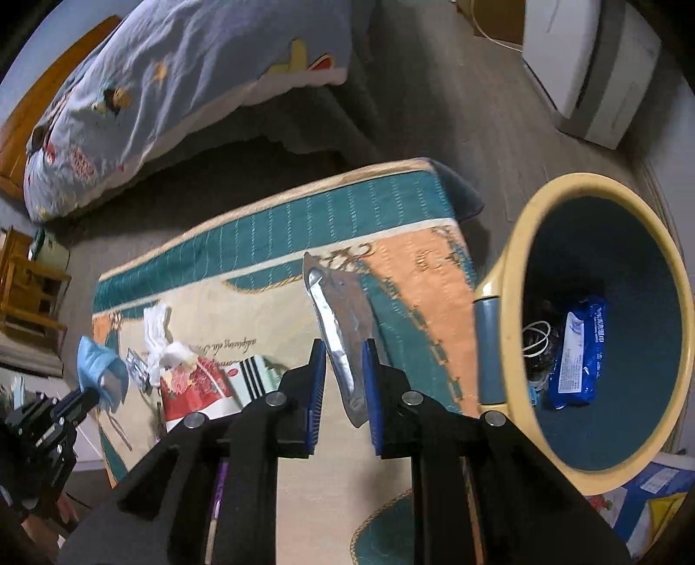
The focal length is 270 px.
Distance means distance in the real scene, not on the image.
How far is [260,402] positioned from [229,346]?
15.7 cm

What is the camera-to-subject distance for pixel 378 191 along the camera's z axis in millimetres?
214

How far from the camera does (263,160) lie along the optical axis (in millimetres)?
595

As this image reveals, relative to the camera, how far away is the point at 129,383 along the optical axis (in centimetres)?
23.5

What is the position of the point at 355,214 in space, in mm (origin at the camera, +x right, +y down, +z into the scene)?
(9, -57, 214)

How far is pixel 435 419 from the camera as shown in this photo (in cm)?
6.8

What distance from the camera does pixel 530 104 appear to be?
0.477 meters

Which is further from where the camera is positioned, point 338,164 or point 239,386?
point 338,164

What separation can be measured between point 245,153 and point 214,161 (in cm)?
11.3

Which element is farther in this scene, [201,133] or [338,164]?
[338,164]

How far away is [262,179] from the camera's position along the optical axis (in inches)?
22.63

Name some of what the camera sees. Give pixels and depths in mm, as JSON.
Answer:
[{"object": "silver blister pack", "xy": [341, 330], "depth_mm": 138}, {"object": "yellow bin", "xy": [513, 244], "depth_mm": 146}]

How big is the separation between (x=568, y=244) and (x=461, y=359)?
0.640ft

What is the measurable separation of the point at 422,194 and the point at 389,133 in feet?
1.402

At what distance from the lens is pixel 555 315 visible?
0.299 meters

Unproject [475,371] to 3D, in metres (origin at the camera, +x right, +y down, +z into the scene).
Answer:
(0.088, 0.058, 0.157)

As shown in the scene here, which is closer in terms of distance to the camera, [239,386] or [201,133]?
[239,386]

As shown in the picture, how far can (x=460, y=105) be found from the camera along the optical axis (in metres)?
0.519
